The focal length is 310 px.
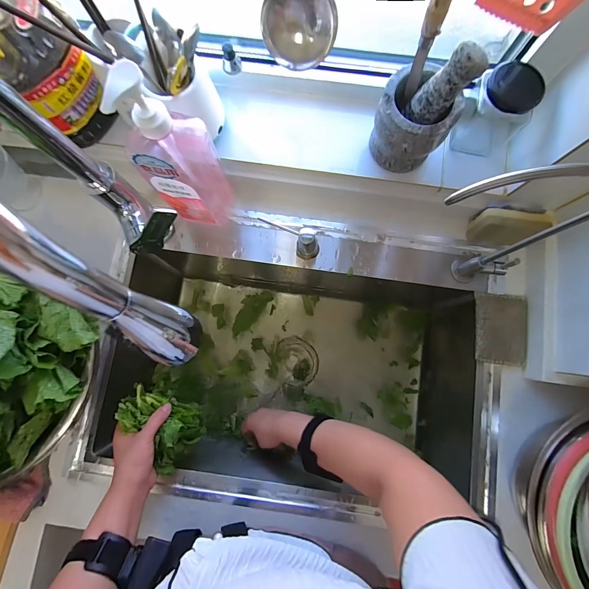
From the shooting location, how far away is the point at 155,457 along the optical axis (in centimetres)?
45.6

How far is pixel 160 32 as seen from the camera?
15.77 inches

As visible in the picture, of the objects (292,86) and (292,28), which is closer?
(292,28)

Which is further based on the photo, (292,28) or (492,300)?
(492,300)

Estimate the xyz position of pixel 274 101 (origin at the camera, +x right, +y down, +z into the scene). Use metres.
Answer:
(-0.037, -0.359, 0.581)

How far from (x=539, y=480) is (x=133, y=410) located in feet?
1.853

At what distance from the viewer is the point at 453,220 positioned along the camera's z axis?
0.552 meters

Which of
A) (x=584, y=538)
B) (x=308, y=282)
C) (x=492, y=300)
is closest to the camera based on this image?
(x=584, y=538)

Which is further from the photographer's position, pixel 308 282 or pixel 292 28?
pixel 308 282

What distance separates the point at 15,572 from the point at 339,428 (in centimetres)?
54.5

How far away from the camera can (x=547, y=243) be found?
1.690ft

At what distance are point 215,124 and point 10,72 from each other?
242 millimetres

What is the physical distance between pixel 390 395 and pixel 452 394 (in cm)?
13.6

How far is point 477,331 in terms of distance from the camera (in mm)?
522

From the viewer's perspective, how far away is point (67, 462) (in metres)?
0.503

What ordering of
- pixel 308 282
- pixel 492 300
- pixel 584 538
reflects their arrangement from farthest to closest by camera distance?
pixel 308 282
pixel 492 300
pixel 584 538

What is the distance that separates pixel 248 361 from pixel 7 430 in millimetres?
398

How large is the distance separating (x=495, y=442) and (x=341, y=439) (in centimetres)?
27.7

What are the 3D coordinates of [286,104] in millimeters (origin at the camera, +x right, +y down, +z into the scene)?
(-16, -358, 589)

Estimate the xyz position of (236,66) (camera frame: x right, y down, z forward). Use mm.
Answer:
(-91, -359, 491)

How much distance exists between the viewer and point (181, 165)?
1.355 ft

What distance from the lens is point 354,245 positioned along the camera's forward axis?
554 mm

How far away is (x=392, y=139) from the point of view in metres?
0.433
